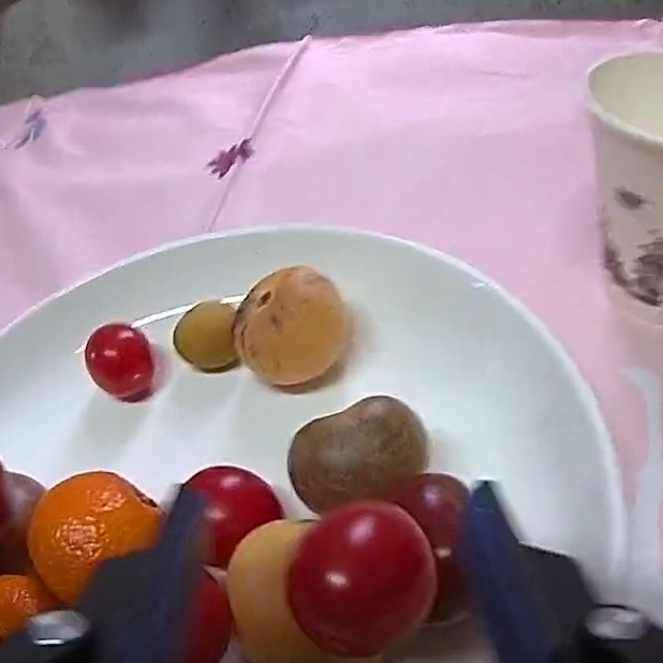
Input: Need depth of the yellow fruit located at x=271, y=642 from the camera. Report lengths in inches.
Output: 5 in.
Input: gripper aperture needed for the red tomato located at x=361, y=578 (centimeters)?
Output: 3 cm.
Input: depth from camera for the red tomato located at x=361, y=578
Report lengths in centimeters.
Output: 13 cm.
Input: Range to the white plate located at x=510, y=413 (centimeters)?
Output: 20 cm.
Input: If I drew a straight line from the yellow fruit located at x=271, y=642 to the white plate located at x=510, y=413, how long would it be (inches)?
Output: 4 in.
